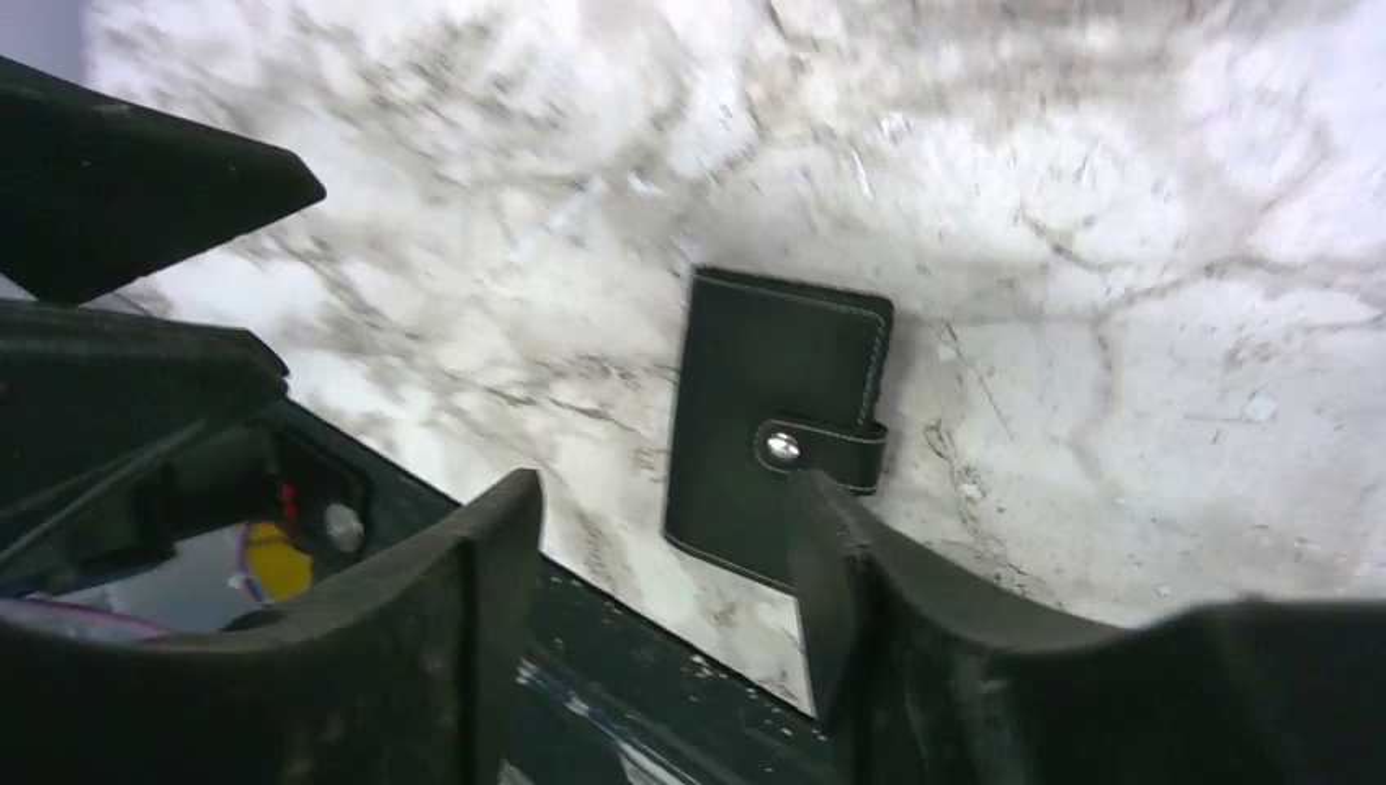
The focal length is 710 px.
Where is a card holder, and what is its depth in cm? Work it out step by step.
Location: (786, 339)
Opposite edges: (758, 579), (800, 283)
Size in the image = √((800 − 758)² + (579 − 283)²) = 299 px
Real size ≈ 10.4 cm
Distance from the camera = focal length × real size ÷ size in the image = 710 × 10.4 ÷ 299 = 24.7 cm
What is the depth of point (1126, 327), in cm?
19.9
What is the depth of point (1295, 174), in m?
0.175
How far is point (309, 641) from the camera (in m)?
0.062
